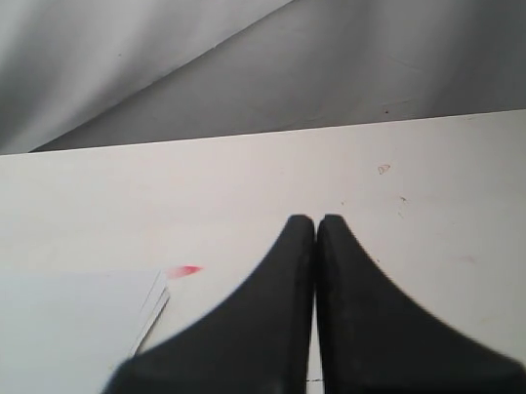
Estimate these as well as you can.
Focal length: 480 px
Operator: In order to align with the paper @ (67, 326), should the arm translate left or right? Tell me briefly.
Robot: Left for the paper @ (67, 326).
Operator: wrist view, fingers at the paper @ (67, 326), up or down? Answer in a sentence.
Robot: The gripper should go down.
Operator: find the forward offset of the paper @ (67, 326) from the fingertips along the gripper's pointing direction
(Unit: centimeters) No need to be exact. Tell me briefly.
Robot: Approx. 22 centimetres.
